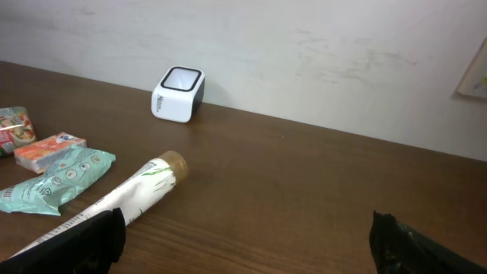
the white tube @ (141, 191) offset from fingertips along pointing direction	16.2 centimeters
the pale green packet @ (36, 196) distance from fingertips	24.6 centimeters
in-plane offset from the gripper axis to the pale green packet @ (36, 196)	left by 20.0 centimeters, down by 8.0 centimeters
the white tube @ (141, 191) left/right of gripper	left
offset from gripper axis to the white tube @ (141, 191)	left by 11.8 centimeters, down by 10.6 centimeters
